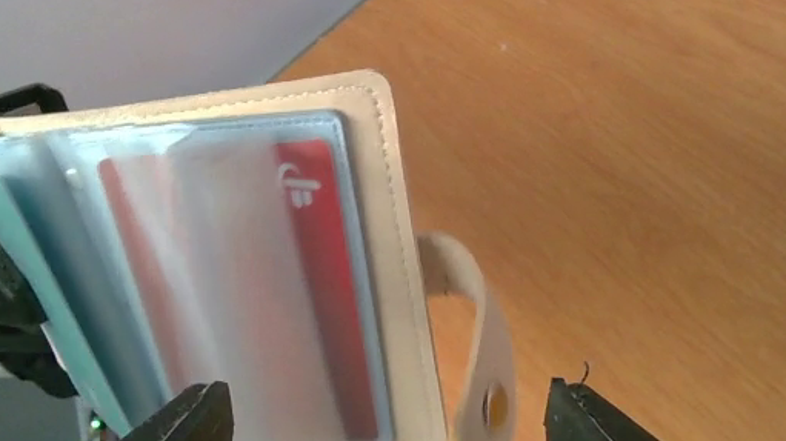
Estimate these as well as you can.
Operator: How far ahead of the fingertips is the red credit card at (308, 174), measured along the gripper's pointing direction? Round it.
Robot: Around 0.05 metres forward.
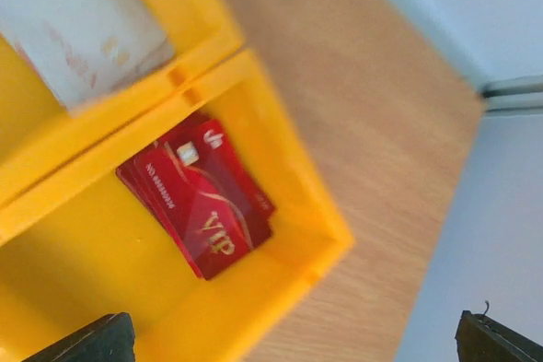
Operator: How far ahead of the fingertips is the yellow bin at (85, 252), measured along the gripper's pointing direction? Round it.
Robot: Around 0.10 metres forward.
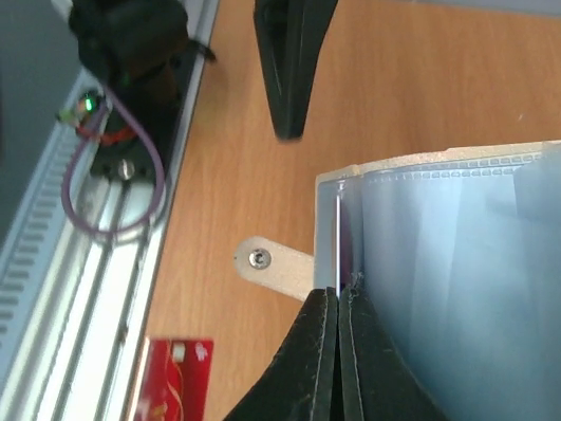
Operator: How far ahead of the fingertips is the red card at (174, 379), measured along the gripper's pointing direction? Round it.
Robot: Around 0.15 metres forward.
